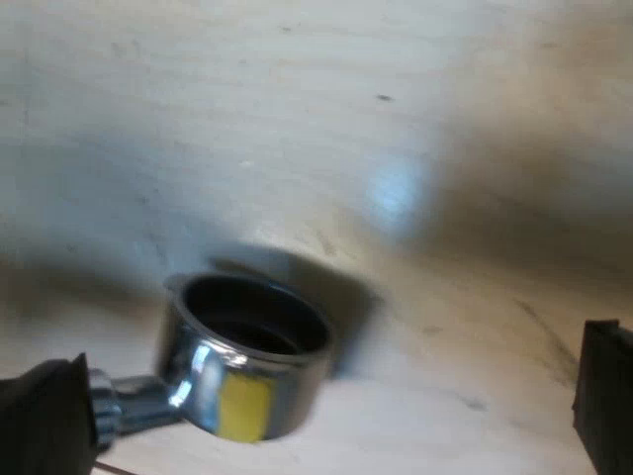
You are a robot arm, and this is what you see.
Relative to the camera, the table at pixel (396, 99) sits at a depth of 22.0 centimetres.
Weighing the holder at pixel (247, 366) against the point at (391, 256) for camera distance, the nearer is the holder at pixel (247, 366).
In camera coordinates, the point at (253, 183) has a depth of 23.5 centimetres.
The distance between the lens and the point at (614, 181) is 20.7 centimetres.
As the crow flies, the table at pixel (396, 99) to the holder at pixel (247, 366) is 11.0 centimetres.
